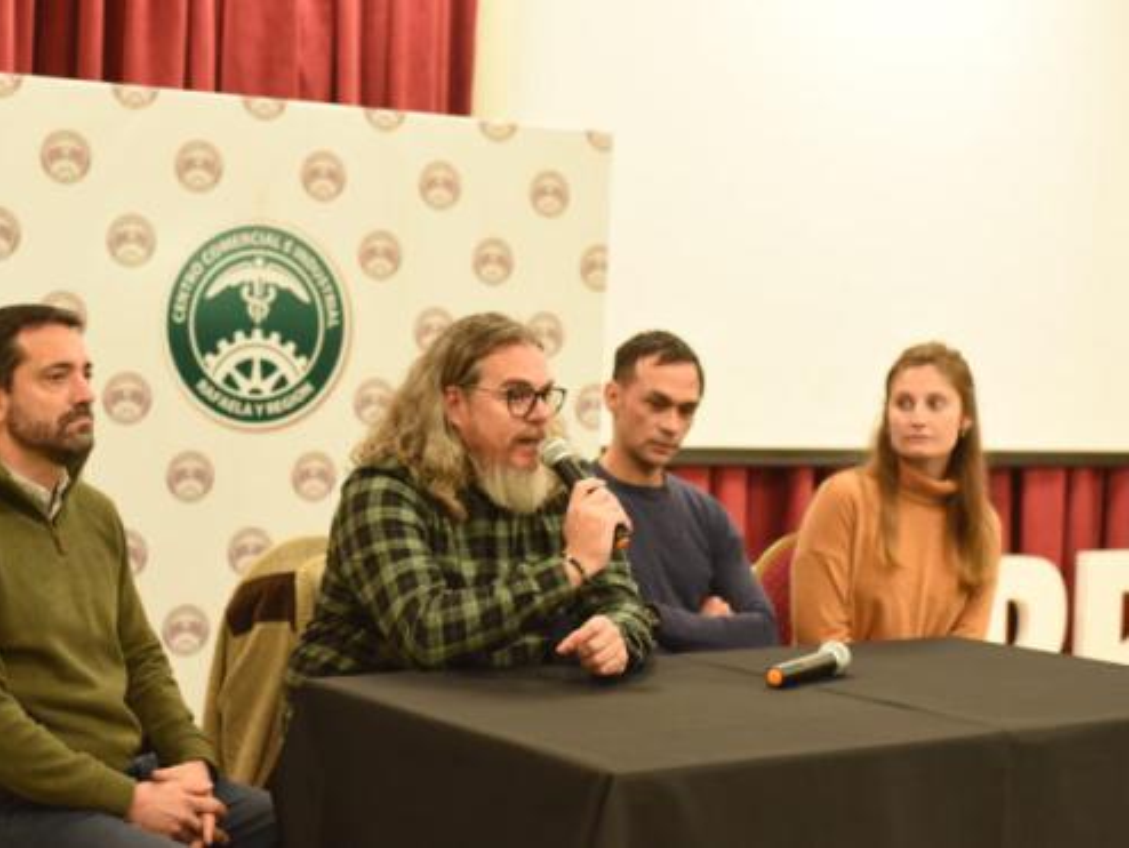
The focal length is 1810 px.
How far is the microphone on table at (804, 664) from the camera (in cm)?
272.0
